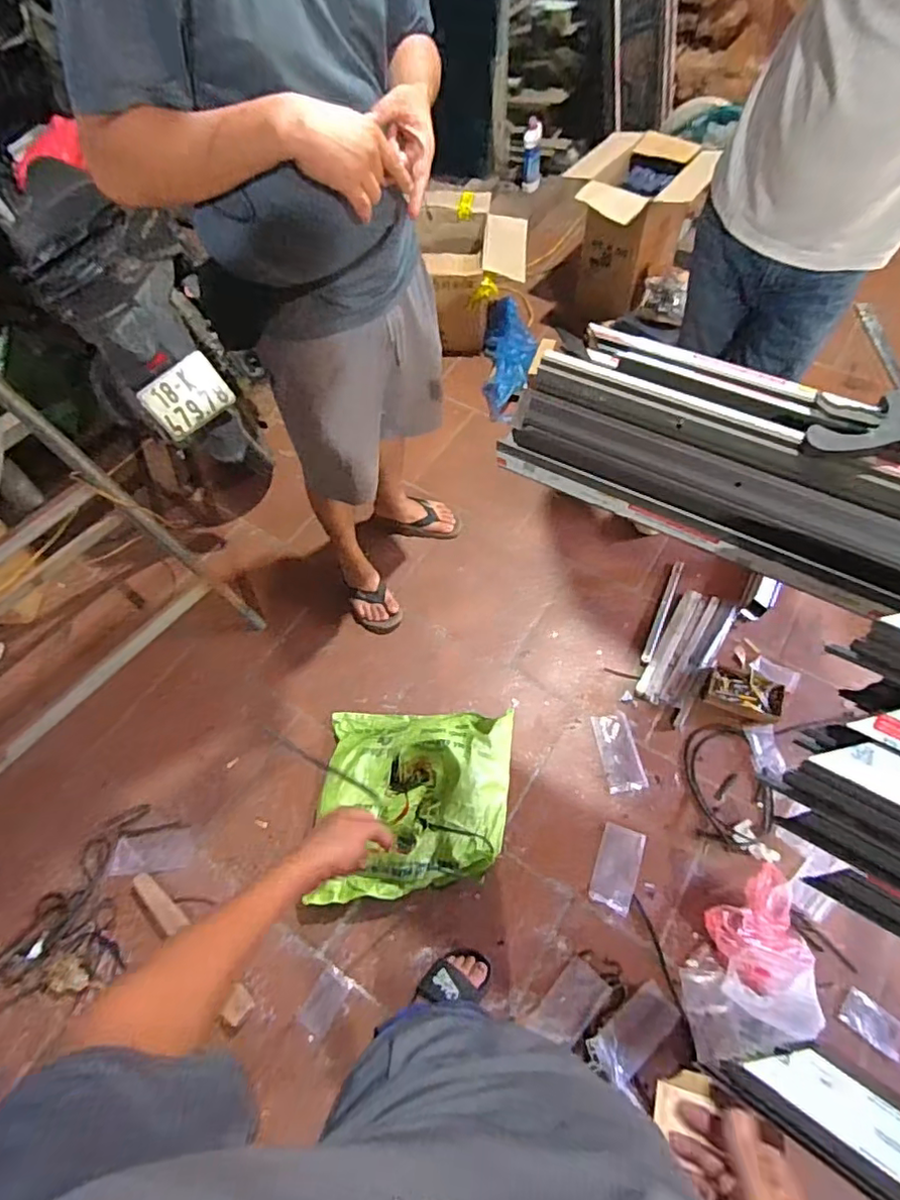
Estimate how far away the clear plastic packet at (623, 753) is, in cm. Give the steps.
Opposite edges: (607, 715), (630, 794)
Actual size ≈ 20.8 cm
Size in the image = √((630 − 607)² + (794 − 715)²) = 82 px
Focal length ≈ 590 px
Depth = focal length × actual size ÷ size in the image = 590 × 20.8 ÷ 82 = 149.7 cm
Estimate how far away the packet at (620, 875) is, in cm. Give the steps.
Opposite edges: (628, 828), (607, 908)
Actual size ≈ 19.0 cm
Size in the image = √((628 − 607)² + (908 − 828)²) = 83 px
Depth = focal length × actual size ÷ size in the image = 590 × 19.0 ÷ 83 = 135.1 cm
